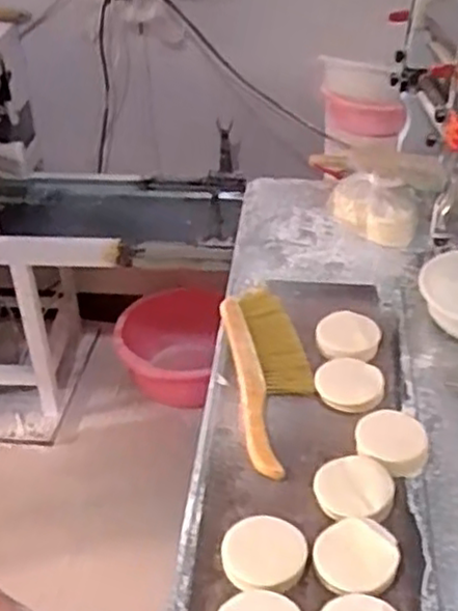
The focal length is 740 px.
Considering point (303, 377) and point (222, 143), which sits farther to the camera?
point (222, 143)

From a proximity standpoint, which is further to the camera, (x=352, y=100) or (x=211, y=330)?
(x=211, y=330)

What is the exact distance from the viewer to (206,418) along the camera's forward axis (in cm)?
96.0

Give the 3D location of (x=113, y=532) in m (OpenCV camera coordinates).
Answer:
(-0.272, 0.536, 1.722)

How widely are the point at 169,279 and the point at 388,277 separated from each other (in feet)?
3.662

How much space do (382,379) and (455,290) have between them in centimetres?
24.3

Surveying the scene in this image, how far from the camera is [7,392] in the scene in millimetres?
2086

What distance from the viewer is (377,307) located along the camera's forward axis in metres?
1.145

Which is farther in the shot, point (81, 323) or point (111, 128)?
point (81, 323)

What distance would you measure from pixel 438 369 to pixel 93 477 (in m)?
1.141

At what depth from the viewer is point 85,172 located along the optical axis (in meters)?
1.974

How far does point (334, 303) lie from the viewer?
3.710 ft

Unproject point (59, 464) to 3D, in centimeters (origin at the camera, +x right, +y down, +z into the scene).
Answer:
(-45.4, 42.7, 198.0)

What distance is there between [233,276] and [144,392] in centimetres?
95.0

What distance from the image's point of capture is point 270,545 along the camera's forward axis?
77.9cm

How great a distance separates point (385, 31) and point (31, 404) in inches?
52.71

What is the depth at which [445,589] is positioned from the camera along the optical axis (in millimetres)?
760

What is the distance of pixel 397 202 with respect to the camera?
1.274 m

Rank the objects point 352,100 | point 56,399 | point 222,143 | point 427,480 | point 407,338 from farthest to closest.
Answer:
point 56,399 → point 222,143 → point 352,100 → point 407,338 → point 427,480

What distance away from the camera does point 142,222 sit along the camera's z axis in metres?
1.960

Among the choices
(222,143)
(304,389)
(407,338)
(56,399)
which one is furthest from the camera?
(56,399)

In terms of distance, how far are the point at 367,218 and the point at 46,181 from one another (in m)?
1.012

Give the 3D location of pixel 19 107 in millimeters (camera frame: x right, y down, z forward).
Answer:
(-512, -483, 1868)
